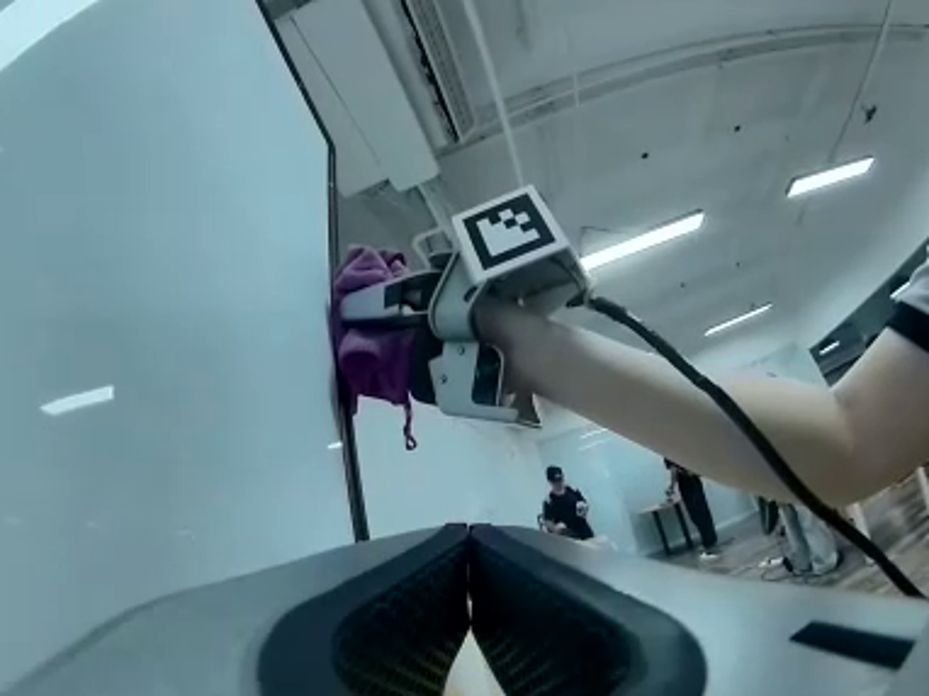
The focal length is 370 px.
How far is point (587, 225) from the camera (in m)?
3.474
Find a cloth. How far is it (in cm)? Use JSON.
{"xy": [370, 356], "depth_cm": 27.8}
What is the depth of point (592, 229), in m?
3.523
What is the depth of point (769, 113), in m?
2.496
